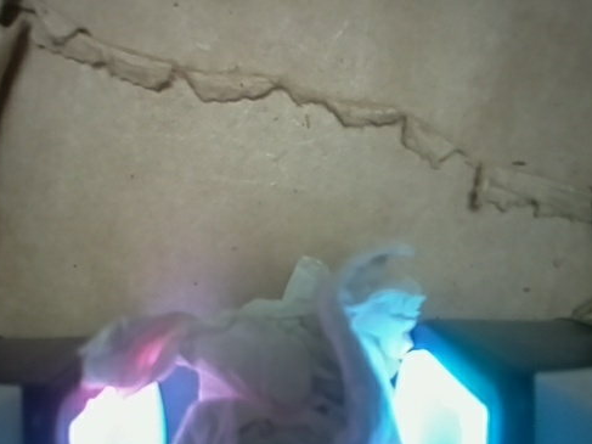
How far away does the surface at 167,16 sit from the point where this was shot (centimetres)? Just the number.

5.6

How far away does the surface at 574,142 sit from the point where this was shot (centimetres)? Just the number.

6.4

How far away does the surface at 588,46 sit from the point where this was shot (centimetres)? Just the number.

6.4

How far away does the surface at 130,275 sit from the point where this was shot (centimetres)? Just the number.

5.6

